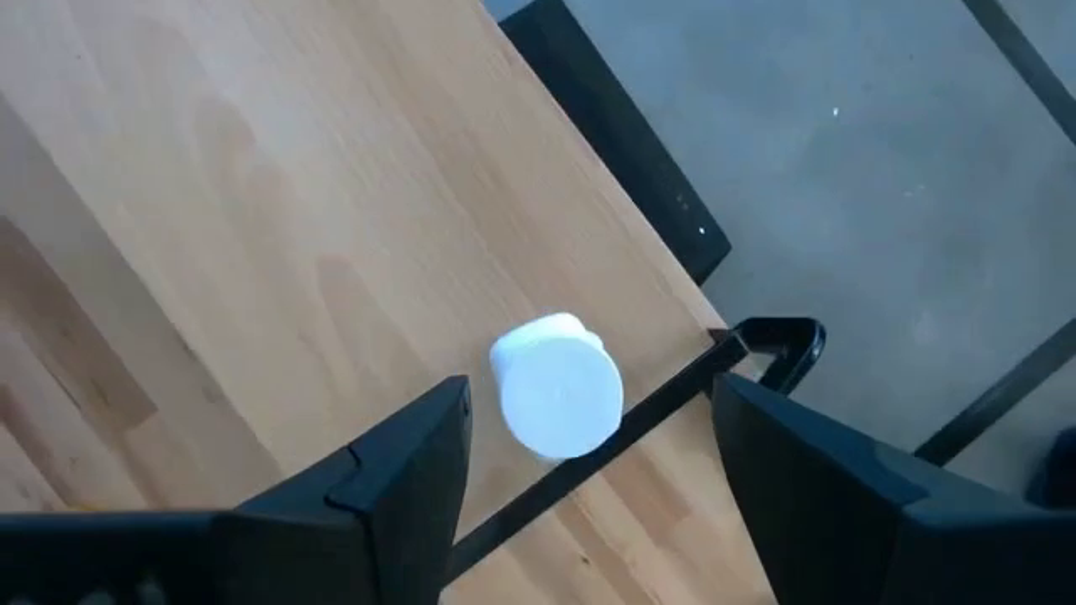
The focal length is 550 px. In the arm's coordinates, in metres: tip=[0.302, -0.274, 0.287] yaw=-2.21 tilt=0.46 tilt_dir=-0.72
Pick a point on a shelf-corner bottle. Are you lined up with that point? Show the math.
Shelf-corner bottle: at (559, 385)
Going straight down, the gripper lands at: (574, 381)
Error right in the image ≈ -0.005 m
Error up in the image ≈ -0.001 m
Image right, in the arm's axes = (cos(yaw), sin(yaw)) = (cos(-2.21), sin(-2.21)) = (-0.597, -0.803)
Image up, in the arm's axes = (-sin(yaw), cos(yaw)) = (0.803, -0.597)
Move = error right * image right + error up * image up = -0.005 * (-0.597, -0.803) + (-0.001) * (0.803, -0.597) = (0.002, 0.005) m
New position = tip + move = (0.302, -0.274) + (0.002, 0.005) = (0.304, -0.269) m
Length of the move = sqrt(0.002^2 + 0.005^2) = 0.005 m
Lined up (within 0.02 m)? 0.005 < 0.02, so yes
